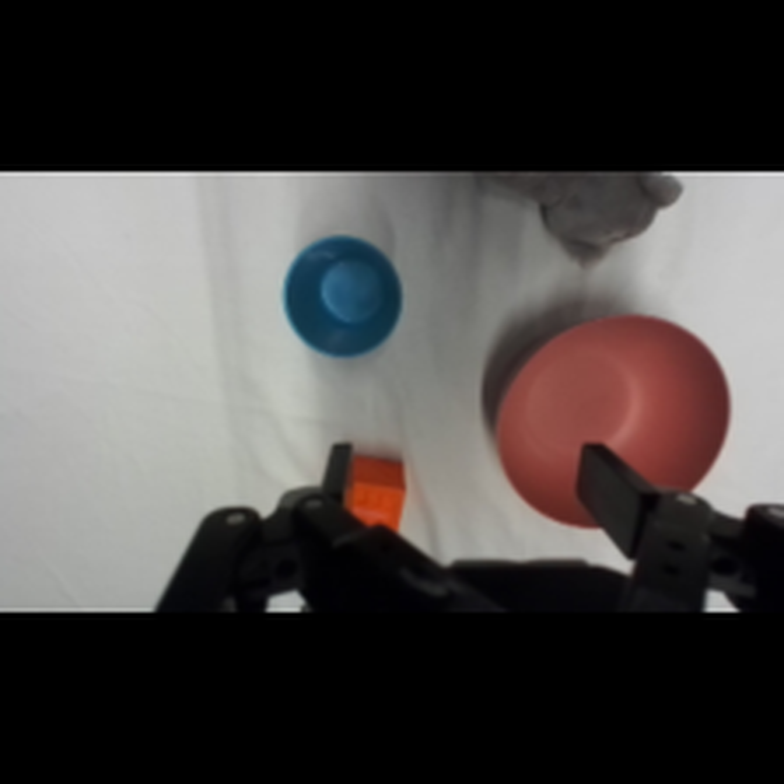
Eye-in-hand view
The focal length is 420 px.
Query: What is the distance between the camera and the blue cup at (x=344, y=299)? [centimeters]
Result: 35.3 centimeters
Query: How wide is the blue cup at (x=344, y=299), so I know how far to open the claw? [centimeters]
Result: 9.1 centimeters
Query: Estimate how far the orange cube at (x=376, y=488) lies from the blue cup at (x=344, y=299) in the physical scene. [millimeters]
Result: 160 millimeters
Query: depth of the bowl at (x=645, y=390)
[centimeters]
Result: 36.5 centimeters
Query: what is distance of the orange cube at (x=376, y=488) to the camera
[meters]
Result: 0.352 meters
